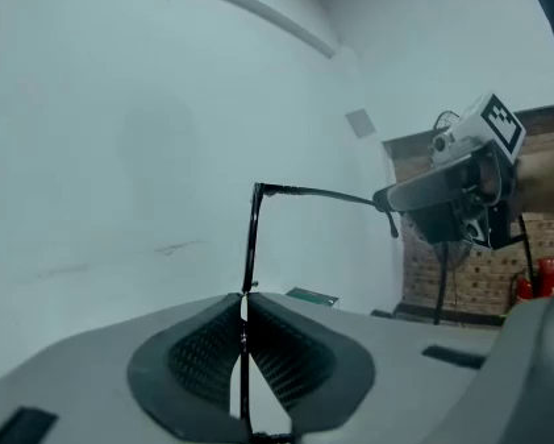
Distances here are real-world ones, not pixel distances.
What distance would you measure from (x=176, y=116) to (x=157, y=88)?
0.107 metres

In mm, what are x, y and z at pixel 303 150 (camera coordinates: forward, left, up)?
(917, -132, 336)

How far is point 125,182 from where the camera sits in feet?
1.327

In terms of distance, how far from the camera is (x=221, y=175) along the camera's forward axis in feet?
1.995

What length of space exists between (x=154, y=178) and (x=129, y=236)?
0.555ft

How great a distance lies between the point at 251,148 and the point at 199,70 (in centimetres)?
34.1

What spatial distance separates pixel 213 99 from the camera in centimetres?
57.4

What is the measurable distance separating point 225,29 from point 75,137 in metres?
0.739

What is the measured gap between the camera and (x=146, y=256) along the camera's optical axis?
0.452m

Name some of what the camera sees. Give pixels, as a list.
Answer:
- glasses (251, 245)

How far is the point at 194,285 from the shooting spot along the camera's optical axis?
0.551m

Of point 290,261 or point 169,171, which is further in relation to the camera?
point 290,261

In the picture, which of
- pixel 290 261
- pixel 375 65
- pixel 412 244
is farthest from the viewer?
pixel 412 244

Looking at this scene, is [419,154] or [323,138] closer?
[323,138]

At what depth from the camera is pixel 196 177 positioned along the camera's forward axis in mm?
547

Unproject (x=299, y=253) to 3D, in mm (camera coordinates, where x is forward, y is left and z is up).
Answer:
(890, -100, -140)

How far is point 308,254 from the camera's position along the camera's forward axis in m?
0.938

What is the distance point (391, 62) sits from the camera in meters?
1.106
